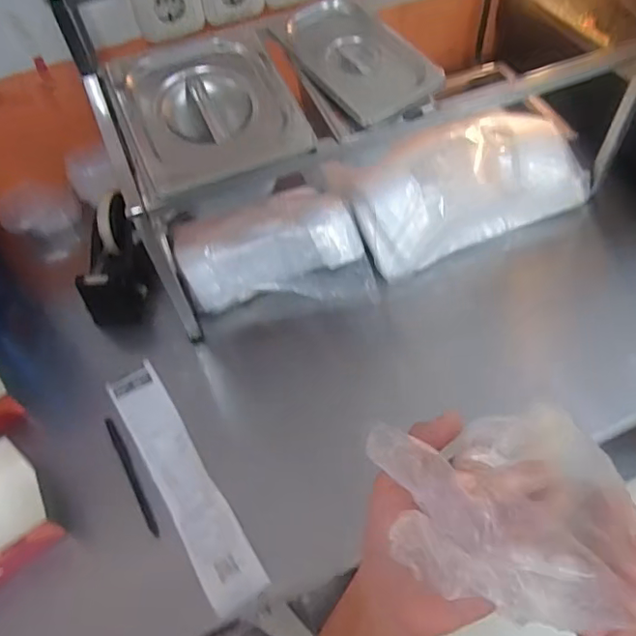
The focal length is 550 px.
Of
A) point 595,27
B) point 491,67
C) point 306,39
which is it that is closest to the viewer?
point 306,39

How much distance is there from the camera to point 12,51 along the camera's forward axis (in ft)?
2.174

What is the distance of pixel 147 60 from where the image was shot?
528 millimetres

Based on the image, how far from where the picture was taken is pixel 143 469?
59.6 cm

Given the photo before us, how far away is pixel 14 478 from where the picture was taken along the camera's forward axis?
1.946 feet

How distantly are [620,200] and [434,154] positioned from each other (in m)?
0.272

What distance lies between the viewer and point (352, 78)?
21.61 inches

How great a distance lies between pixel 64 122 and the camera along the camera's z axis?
73.3cm

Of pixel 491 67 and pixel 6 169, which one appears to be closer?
pixel 6 169

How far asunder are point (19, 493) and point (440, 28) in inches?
34.20

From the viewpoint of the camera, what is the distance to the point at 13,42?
659 mm

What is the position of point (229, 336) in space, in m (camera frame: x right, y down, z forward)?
(-0.115, 0.024, 0.714)

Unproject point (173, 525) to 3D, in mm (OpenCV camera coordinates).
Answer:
(-147, 211, 559)

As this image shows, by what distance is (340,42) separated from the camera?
55.6 centimetres

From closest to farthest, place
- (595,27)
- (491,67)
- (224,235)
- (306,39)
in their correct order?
(306,39), (224,235), (595,27), (491,67)

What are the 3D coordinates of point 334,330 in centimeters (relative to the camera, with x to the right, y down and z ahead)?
(2.3, 1.7, 75.1)

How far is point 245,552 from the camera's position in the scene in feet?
1.751

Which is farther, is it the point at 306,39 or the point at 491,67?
the point at 491,67

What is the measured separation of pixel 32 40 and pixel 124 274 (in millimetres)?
307

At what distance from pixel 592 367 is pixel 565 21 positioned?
0.502 metres

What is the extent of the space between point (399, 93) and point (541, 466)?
1.349 feet

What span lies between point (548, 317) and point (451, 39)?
464mm

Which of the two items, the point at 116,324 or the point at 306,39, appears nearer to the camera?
the point at 306,39
